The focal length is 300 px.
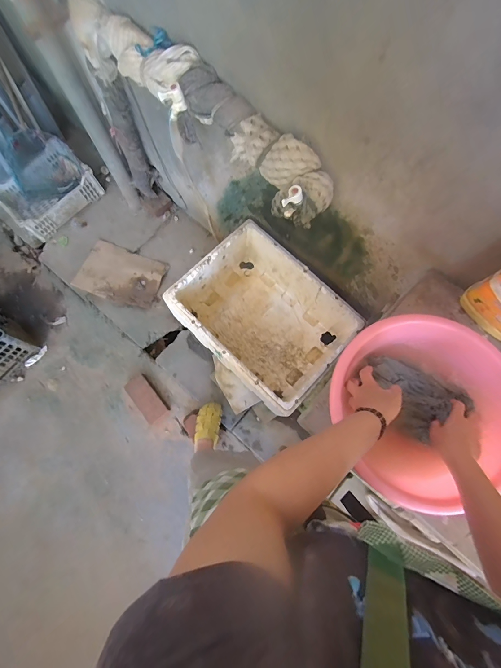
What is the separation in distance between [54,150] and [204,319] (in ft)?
4.632

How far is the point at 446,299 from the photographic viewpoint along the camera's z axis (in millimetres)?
736

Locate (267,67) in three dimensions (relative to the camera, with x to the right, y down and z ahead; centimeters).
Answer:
(3.8, -59.5, 67.7)

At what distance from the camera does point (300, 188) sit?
69.4cm

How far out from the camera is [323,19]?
20.56 inches

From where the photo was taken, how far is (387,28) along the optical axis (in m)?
0.464

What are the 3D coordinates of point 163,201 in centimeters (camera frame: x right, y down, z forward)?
(-48.1, -73.2, 168.0)

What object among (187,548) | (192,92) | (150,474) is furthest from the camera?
(150,474)

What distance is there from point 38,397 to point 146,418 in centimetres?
59.5

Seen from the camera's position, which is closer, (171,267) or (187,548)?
(187,548)

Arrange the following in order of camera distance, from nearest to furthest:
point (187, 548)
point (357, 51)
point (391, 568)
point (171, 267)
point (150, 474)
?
point (391, 568), point (187, 548), point (357, 51), point (150, 474), point (171, 267)

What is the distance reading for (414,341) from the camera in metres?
0.630

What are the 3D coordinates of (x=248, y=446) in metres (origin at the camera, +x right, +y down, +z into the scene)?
(-0.011, 0.508, 1.371)

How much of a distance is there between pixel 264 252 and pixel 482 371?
2.954 feet

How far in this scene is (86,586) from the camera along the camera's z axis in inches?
49.59

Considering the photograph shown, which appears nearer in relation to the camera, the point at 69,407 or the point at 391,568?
the point at 391,568

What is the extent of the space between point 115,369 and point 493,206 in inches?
61.51

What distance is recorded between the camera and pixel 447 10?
1.328ft

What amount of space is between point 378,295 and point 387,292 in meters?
0.045

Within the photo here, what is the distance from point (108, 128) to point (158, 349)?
1032mm

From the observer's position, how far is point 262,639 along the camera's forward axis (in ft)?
0.477

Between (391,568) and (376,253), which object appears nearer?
(391,568)

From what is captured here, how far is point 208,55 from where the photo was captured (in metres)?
0.756
